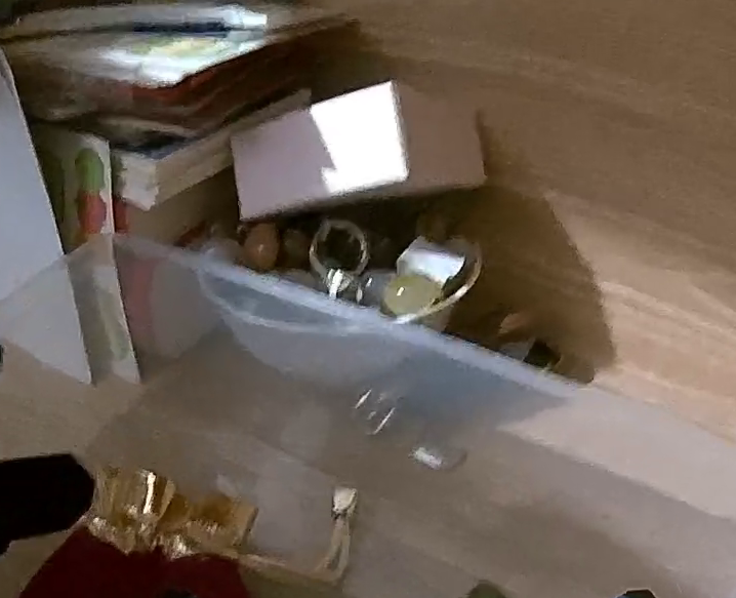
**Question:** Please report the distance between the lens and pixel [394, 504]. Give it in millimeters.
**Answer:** 210 mm

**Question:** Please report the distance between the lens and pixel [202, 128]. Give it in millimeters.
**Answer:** 214 mm

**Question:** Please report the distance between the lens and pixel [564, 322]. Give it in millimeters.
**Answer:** 276 mm

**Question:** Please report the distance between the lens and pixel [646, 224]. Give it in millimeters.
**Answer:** 238 mm

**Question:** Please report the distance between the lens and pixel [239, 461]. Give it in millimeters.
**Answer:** 227 mm

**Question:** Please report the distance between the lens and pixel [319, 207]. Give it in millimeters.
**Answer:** 231 mm

